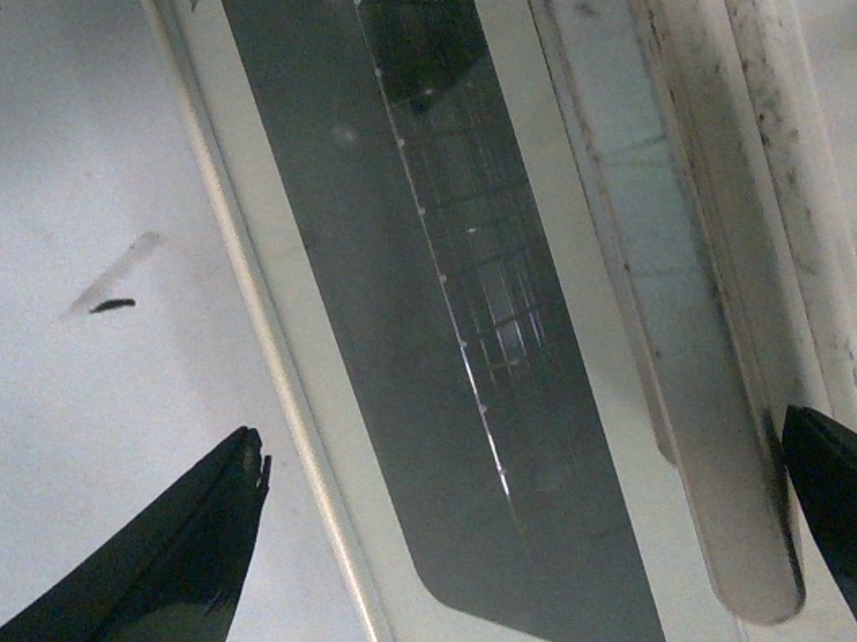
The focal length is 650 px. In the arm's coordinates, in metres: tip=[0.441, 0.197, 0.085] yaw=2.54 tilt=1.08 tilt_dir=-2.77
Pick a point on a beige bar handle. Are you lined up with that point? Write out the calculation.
Beige bar handle: pixel (687, 331)
Spot straight below the gripper: (97, 452)
Gap right in the image ≈ 0.008 m
Gap up in the image ≈ 0.014 m
Image right, in the arm's axes = (cos(yaw), sin(yaw)) = (cos(2.54), sin(2.54)) = (-0.824, 0.566)
Image up, in the arm's axes = (-sin(yaw), cos(yaw)) = (-0.566, -0.824)
Move = gap right · image right + gap up · image up = 0.008 · (-0.824, 0.566) + 0.014 · (-0.566, -0.824) = (-0.015, -0.007) m
Goal = tip + move = (0.441, 0.197) + (-0.015, -0.007) = (0.426, 0.190) m
Length of the move = √((-0.015)² + (-0.007)²) = 0.017 m
Lined up (within 0.02 m)? 0.017 < 0.02, so yes
